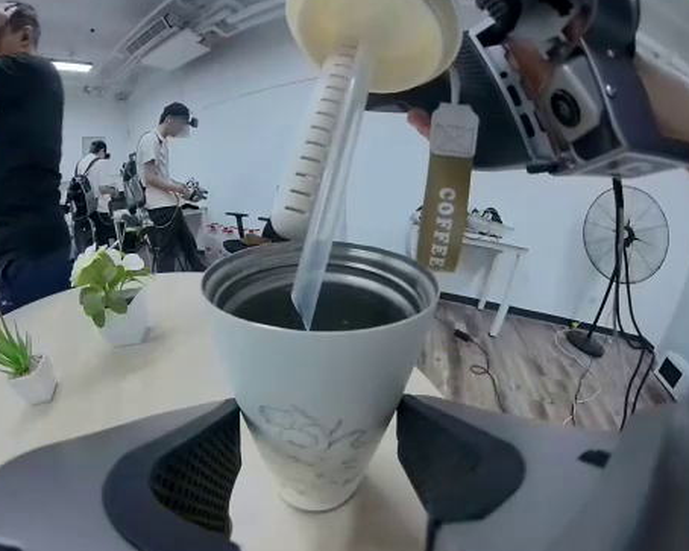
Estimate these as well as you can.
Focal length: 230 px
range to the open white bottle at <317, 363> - 5 cm
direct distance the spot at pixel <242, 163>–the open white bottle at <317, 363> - 297 cm
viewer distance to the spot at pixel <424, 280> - 9 cm
